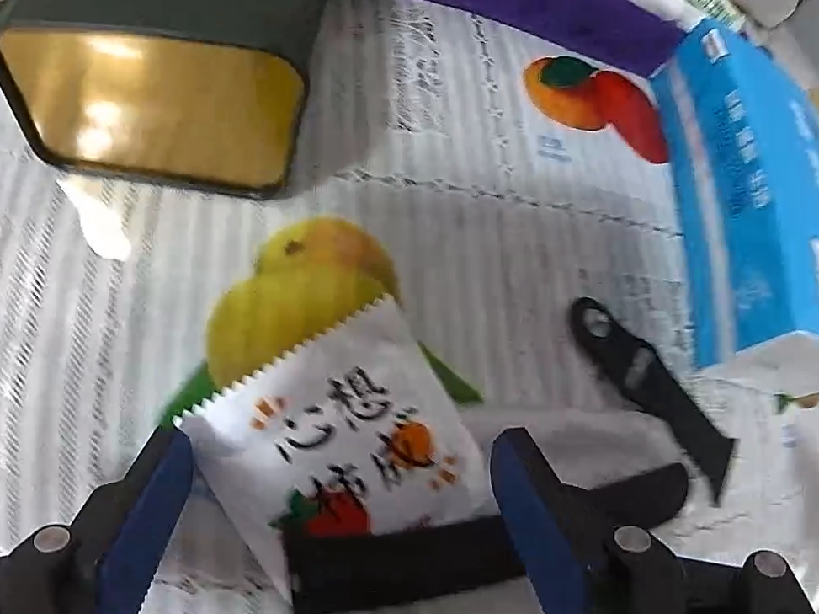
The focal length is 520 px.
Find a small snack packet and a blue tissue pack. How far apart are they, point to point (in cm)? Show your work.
Small snack packet: at (348, 436), depth: about 12.3 cm
Blue tissue pack: at (782, 299), depth: about 12.3 cm
Offset in the image plane: about 14.6 cm
Depth offset = 12.3 - 12.3 = 0.0 cm
Distance = sqrt(offset in the image plane^2 + depth offset^2) = sqrt(14.6^2 + 0.0^2) = 14.6 cm
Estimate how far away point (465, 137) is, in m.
0.18
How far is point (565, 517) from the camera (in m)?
0.08
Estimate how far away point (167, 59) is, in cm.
9.8
